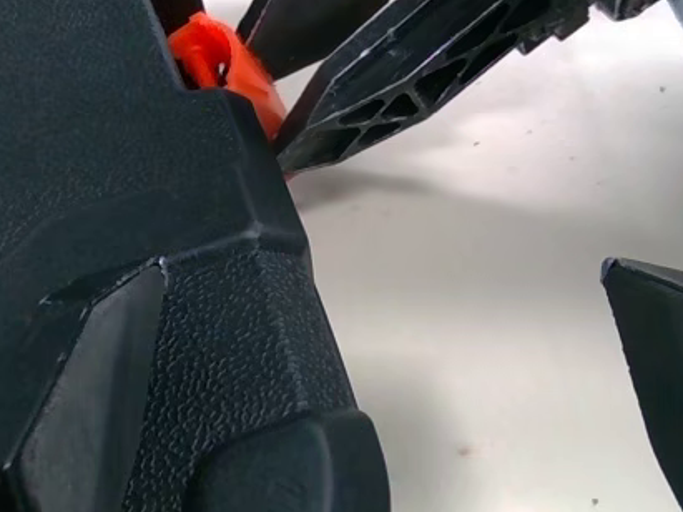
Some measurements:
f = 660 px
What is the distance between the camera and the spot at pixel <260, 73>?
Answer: 6.3 in
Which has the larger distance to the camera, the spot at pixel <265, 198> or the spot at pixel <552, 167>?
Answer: the spot at pixel <552, 167>
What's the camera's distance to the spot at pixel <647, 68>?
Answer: 8.9 in
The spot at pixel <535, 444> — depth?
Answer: 5.8 in
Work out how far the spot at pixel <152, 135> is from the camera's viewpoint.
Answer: 5.0 in
